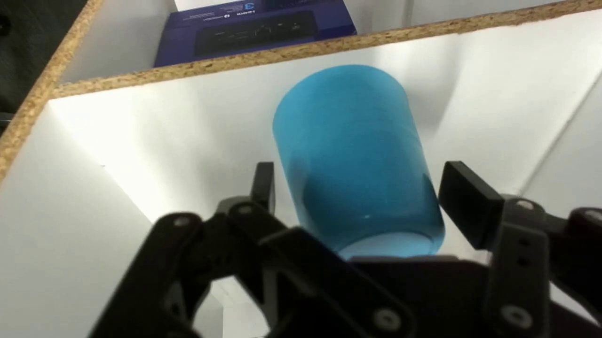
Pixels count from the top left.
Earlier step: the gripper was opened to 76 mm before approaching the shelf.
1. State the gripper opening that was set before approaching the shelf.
The gripper was opened to 76 mm.
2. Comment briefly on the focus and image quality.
Slightly soft and grainy, but clear enough.
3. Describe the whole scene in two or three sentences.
A blue, rounded cylindrical object, possibly a cup, sits in a white compartment with exposed particleboard edges. Black gripper fingers reach in from the bottom of the view, on either side of the object. Beyond the board's edge at the top, part of a dark blue and purple box with a dark device pictured on it is visible.
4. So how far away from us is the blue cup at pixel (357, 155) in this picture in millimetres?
Around 154 mm
